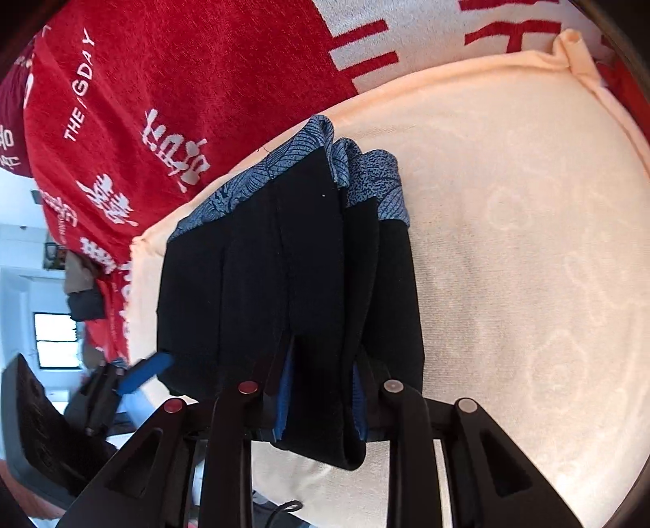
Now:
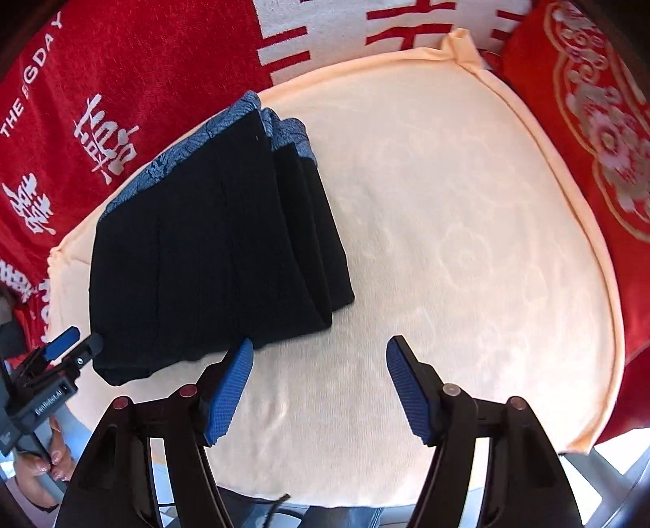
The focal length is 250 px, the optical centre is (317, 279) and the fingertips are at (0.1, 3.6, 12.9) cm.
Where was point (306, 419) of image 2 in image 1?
[345, 483]
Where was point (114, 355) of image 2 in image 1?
[176, 376]
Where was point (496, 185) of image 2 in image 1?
[616, 274]
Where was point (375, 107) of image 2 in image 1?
[485, 134]
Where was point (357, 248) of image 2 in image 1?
[442, 340]
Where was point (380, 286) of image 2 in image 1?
[454, 390]
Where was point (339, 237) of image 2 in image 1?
[419, 319]
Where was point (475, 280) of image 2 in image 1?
[557, 402]
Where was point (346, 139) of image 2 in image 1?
[450, 179]
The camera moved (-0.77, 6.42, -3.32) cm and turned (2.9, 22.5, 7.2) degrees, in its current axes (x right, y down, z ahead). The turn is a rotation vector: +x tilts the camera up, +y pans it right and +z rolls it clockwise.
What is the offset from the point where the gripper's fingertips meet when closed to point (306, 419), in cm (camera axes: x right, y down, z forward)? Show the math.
Same point in image 1: (345, 483)
Lens distortion: too large to triangulate
Estimated depth ~ 18.6 cm
Right of the camera ~ -0.9 cm
Down from the camera ~ 11.7 cm
From the fingertips = (right, down, depth) - fingertips = (-0.9, 11.7, 18.6) - (0.1, 3.6, 12.9) = (-1.0, 8.1, 5.7) cm
Between the fingers? no
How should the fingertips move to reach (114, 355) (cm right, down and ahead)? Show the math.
Same point in image 1: (176, 376)
Lens distortion: too large to triangulate
Estimated depth ~ 16.6 cm
Right of the camera ~ -18.8 cm
Down from the camera ~ 7.0 cm
From the fingertips = (right, down, depth) - fingertips = (-18.8, 7.0, 16.6) - (0.1, 3.6, 12.9) = (-18.9, 3.4, 3.7) cm
Between the fingers? no
